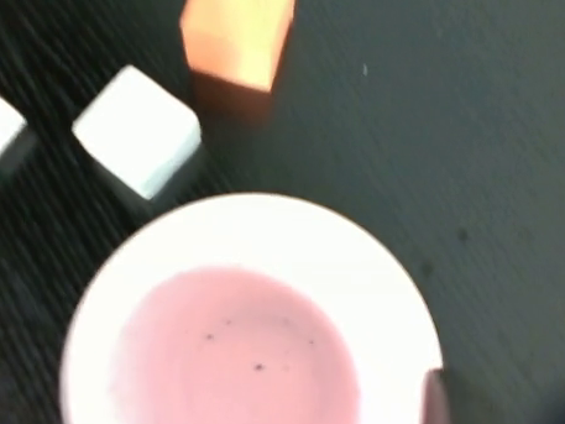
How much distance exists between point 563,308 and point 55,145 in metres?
0.221

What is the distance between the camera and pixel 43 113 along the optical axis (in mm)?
314

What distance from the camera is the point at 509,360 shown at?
30.9 cm

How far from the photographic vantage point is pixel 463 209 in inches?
12.45

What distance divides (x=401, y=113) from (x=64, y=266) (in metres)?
0.155

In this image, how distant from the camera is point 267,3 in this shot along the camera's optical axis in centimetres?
29.8

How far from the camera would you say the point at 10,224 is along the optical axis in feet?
0.991

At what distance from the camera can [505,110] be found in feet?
1.074

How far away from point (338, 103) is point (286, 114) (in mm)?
23

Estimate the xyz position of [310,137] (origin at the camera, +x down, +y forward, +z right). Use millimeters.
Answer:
(-32, 319, 12)

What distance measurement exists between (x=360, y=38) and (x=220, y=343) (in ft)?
0.479

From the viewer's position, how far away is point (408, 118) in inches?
12.74

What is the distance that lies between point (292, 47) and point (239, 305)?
0.383ft

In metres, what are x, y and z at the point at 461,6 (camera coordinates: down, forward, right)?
(-0.091, 0.339, 0.079)

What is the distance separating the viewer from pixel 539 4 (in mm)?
341

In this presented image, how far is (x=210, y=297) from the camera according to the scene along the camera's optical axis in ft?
0.967

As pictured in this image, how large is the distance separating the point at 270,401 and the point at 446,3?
0.624ft

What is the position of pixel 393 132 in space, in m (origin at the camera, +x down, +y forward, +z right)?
(-0.034, 0.322, 0.047)
